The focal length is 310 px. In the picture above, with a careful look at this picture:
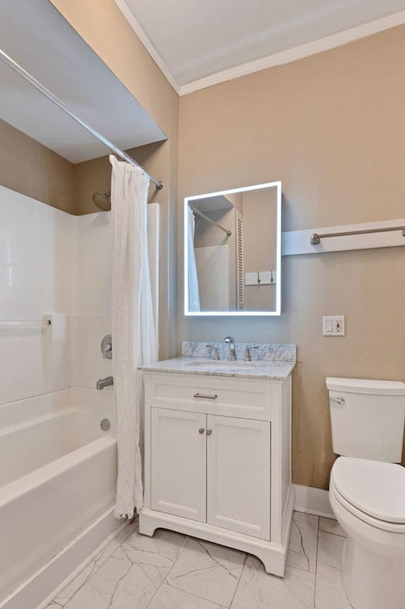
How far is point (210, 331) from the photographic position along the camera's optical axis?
2003 mm

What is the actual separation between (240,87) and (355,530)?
236cm

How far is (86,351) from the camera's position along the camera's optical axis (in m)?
2.22

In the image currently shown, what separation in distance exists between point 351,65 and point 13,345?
2.47 metres

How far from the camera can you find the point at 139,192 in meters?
1.73

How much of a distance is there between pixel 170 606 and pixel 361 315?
158 cm

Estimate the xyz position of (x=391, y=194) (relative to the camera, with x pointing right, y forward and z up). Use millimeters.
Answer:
(958, 1666, 550)

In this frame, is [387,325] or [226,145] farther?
[226,145]

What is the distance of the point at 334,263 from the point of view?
1.75 m

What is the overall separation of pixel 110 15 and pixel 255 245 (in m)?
1.30

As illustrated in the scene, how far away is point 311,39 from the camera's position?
1.83 m

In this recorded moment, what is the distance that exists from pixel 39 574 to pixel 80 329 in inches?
58.2

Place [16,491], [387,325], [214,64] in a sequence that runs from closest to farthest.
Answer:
[16,491], [387,325], [214,64]

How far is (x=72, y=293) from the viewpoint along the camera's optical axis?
2279 mm

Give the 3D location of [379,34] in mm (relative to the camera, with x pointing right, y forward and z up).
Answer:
(905, 1731, 1378)

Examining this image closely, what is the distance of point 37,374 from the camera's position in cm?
195

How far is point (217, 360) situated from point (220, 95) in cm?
168

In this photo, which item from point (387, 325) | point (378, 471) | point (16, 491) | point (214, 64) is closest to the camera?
point (16, 491)

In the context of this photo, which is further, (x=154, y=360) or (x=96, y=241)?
(x=96, y=241)

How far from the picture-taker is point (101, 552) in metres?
1.37

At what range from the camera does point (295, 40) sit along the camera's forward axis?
1837mm

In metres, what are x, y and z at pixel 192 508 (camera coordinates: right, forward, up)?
(-0.05, 1.45, -1.01)

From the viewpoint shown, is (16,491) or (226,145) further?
(226,145)
